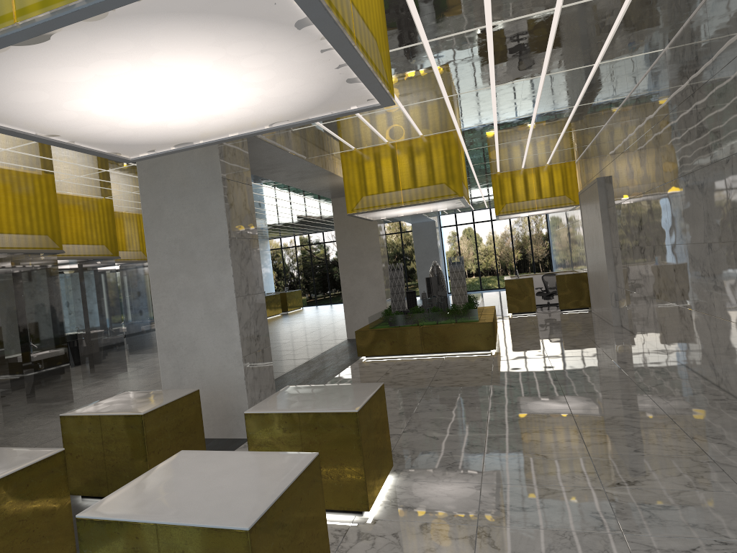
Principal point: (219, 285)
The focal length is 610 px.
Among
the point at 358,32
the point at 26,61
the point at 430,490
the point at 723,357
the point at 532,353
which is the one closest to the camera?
the point at 26,61

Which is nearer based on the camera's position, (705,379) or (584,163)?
(705,379)

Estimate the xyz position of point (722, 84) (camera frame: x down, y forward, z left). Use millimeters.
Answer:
(-2806, 8568, -7026)

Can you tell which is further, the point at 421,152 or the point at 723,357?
the point at 421,152

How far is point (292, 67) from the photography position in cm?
457

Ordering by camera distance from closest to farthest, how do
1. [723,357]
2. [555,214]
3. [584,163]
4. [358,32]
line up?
[358,32] < [723,357] < [584,163] < [555,214]

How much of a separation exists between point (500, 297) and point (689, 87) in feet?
91.7

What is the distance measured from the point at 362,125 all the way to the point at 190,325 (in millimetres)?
6890

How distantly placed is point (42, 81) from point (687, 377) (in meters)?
12.2

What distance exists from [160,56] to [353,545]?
4.66 metres

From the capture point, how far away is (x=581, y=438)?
8.30 m

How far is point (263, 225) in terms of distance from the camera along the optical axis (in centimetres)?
3784

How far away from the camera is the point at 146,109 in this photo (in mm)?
5224

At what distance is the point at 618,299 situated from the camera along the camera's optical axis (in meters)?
18.6

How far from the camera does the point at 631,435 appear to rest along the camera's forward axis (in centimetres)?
816

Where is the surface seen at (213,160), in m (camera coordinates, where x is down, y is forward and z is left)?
(-2.10, 10.26, 0.09)

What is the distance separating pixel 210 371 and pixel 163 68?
6870 millimetres

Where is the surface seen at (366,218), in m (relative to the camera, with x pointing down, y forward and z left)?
(-2.10, 19.12, -4.60)

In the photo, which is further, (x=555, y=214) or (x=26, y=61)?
(x=555, y=214)

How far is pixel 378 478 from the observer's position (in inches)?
272

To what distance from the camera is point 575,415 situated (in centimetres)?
946

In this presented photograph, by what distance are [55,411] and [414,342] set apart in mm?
9734

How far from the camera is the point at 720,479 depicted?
643 cm
